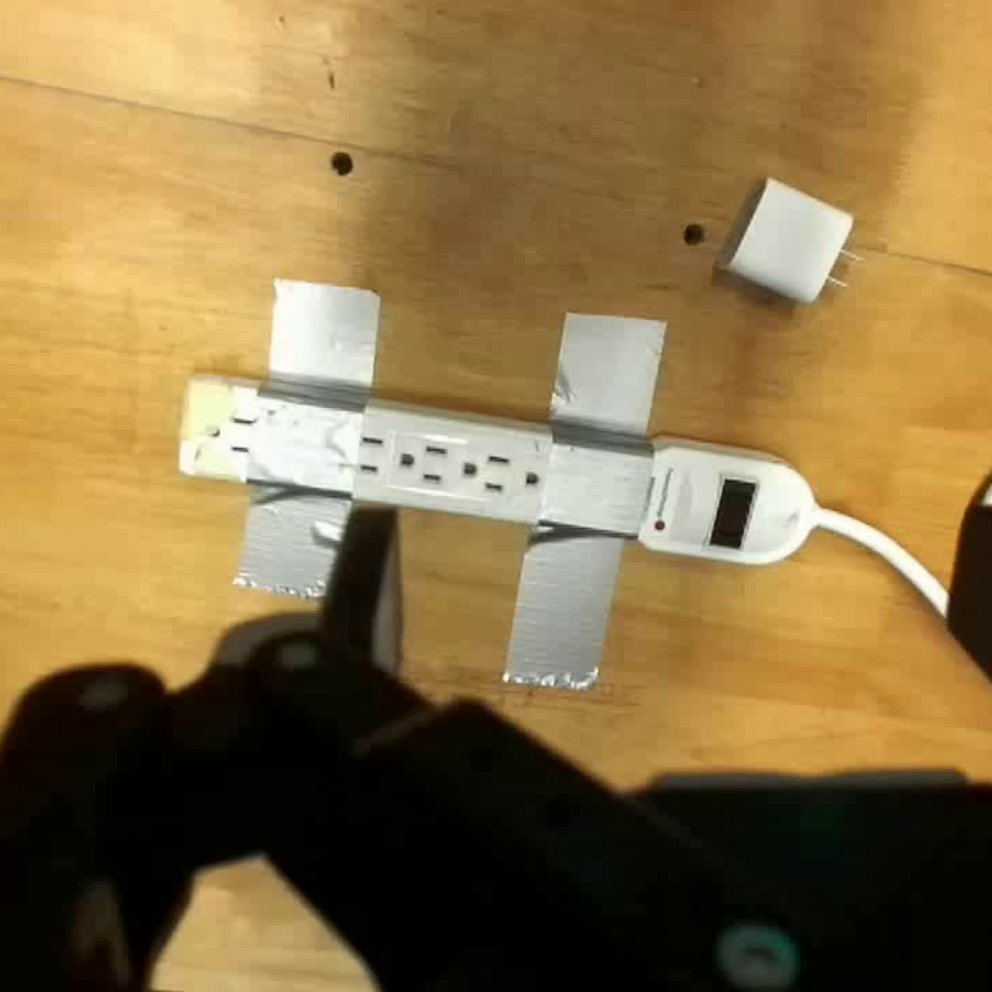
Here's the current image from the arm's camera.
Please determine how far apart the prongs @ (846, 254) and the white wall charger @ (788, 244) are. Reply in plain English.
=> The prongs and the white wall charger are 3.9cm apart.
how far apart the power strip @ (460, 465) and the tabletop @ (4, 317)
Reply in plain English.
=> Measured in 3D, the distance from the power strip to the tabletop is 21.6cm.
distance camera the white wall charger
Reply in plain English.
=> The distance between the lens and the white wall charger is 43.6cm.
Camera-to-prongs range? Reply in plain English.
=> From where the picture was taken, the prongs are about 45.8cm away.
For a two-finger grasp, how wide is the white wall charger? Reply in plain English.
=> To grasp the white wall charger, the gripper must open about 4.7cm.
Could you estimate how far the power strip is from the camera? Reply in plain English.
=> Relative to the camera, the power strip sits at a depth of 45.3cm.
